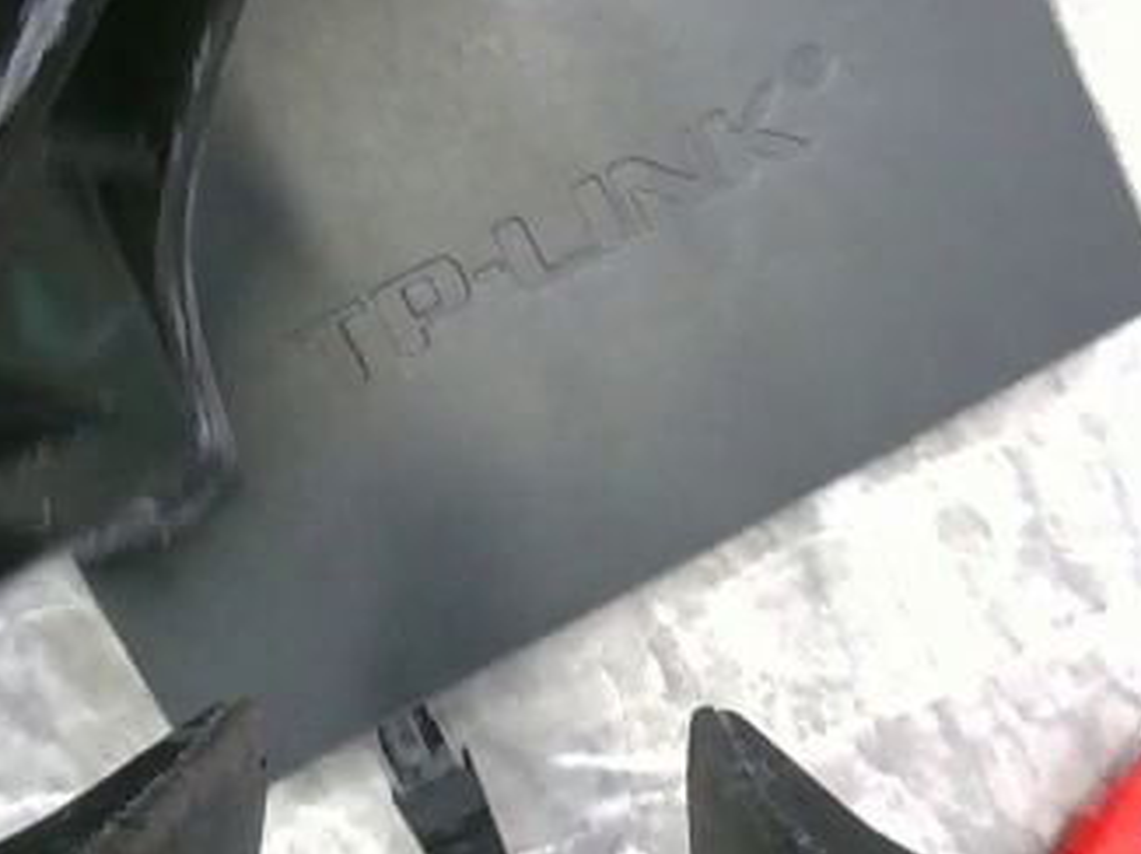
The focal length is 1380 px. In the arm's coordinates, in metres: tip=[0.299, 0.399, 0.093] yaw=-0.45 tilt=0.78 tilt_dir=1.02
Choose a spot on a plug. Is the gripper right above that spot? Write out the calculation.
Plug: pixel (449, 810)
Going straight down, the gripper lands at: (448, 668)
Offset right in the image ≈ 0.000 m
Offset up in the image ≈ -0.023 m
Image right, in the arm's axes = (cos(yaw), sin(yaw)) = (cos(-0.45), sin(-0.45)) = (0.900, -0.435)
Image up, in the arm's axes = (-sin(yaw), cos(yaw)) = (0.435, 0.900)
Move = offset right × image right + offset up × image up = 0.000 × (0.900, -0.435) + (-0.023) × (0.435, 0.900) = (-0.010, -0.021) m
Target = tip + move = (0.299, 0.399) + (-0.010, -0.021) = (0.289, 0.378) m
Length of the move = √((-0.010)² + (-0.021)²) = 0.023 m
Lined up (within 0.02 m)? 0.023 ≥ 0.02, so no
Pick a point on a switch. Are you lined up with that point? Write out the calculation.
Switch: pixel (666, 341)
Going straight down, the gripper lands at: (448, 668)
Offset right in the image ≈ 0.031 m
Offset up in the image ≈ 0.047 m
Image right, in the arm's axes = (cos(yaw), sin(yaw)) = (cos(-0.45), sin(-0.45)) = (0.900, -0.435)
Image up, in the arm's axes = (-sin(yaw), cos(yaw)) = (0.435, 0.900)
Move = offset right × image right + offset up × image up = 0.031 × (0.900, -0.435) + 0.047 × (0.435, 0.900) = (0.048, 0.029) m
Target = tip + move = (0.299, 0.399) + (0.048, 0.029) = (0.347, 0.428) m
Length of the move = √(0.048² + 0.029²) = 0.056 m
Lined up (within 0.02 m)? 0.056 ≥ 0.02, so no
